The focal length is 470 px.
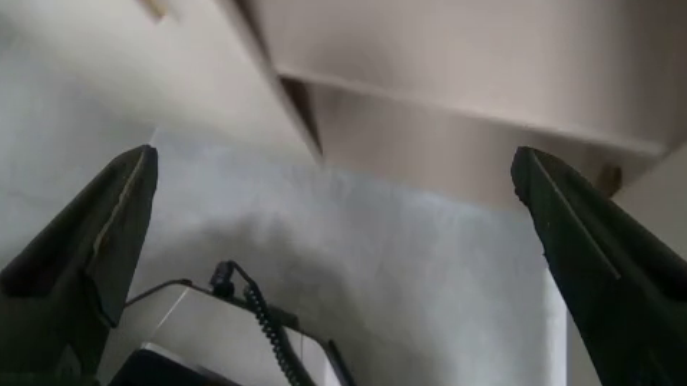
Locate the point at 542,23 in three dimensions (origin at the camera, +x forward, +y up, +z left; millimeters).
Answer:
(448, 158, -184)

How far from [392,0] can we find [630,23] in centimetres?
21.5

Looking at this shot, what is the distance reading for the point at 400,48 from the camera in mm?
467

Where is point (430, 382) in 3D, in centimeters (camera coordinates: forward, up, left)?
(75.4, -29.0, -13.1)

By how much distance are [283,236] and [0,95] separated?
49.9cm

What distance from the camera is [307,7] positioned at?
500mm

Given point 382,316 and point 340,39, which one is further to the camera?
point 382,316

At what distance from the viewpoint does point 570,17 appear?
0.445m

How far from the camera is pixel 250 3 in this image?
514 mm

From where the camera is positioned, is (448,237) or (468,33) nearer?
(468,33)

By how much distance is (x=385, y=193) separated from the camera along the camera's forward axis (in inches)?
33.03

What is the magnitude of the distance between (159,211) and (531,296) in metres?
0.681

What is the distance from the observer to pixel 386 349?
2.549 feet

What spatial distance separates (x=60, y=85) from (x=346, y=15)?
529mm

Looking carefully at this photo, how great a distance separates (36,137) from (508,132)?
0.736 metres

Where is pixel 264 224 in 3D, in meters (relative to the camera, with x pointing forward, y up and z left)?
(0.869, -0.057, 0.148)

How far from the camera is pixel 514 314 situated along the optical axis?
752 mm

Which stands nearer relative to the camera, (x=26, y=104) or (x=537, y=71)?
(x=537, y=71)

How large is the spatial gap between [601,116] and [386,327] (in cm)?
48.7

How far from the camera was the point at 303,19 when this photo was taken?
0.497 meters

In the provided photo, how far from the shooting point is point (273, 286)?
0.837m
